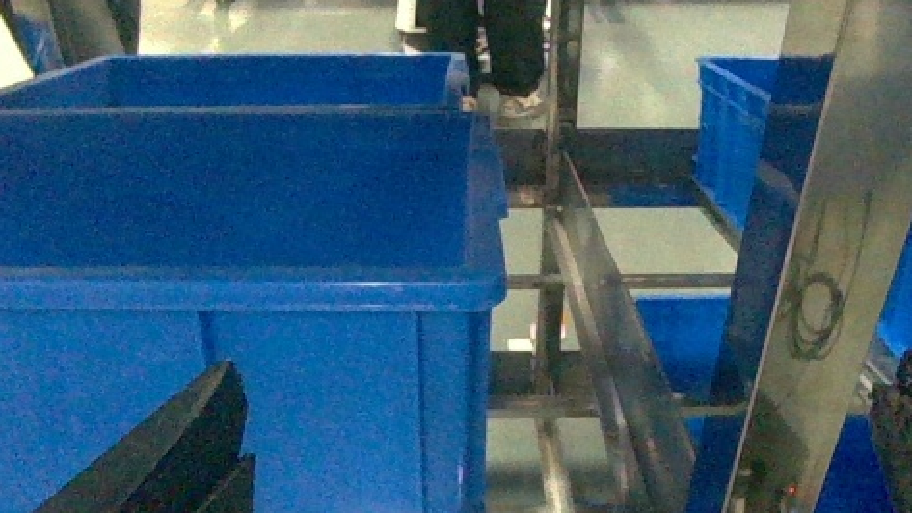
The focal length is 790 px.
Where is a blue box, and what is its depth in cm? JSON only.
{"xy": [371, 80], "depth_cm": 93.0}
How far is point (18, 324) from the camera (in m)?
0.36
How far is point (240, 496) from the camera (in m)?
0.10
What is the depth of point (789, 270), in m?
0.25
